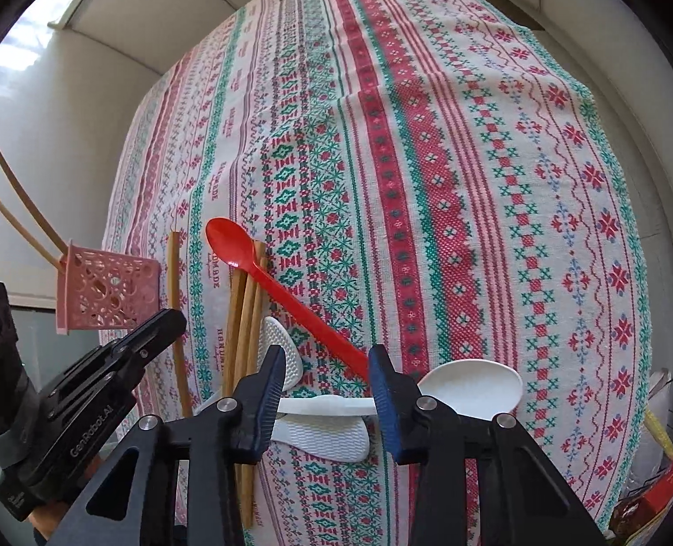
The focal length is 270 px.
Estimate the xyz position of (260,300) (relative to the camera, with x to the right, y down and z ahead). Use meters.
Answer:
(-0.047, 0.017, 0.162)

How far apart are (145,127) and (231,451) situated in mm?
493

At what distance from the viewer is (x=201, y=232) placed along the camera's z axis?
7.90 inches

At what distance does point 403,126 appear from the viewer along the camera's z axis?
5.57 inches

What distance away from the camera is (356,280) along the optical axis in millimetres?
144

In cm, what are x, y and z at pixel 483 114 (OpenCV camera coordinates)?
(8.7, -9.4, 12.2)

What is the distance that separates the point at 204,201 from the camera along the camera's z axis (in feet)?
0.666

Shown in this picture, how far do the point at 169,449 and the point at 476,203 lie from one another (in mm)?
164

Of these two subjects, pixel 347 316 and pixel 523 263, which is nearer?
pixel 523 263

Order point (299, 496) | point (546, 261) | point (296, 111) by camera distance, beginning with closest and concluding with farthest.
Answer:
point (546, 261) → point (299, 496) → point (296, 111)

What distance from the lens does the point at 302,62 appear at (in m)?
0.188

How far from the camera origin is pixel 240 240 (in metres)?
0.164

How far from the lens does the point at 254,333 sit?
0.160 m

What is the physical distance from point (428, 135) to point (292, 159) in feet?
0.296

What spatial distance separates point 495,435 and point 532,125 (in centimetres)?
15.8

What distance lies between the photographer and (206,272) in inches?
7.64

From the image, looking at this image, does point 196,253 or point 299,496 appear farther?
point 196,253

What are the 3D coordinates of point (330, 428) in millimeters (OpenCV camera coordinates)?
(-3, 89, 137)

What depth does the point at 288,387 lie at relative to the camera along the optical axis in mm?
153

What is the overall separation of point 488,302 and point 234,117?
0.260 metres

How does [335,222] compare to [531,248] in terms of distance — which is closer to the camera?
[531,248]

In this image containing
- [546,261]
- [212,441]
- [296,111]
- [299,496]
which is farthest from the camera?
[296,111]

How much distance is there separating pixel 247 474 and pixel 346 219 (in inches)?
7.74
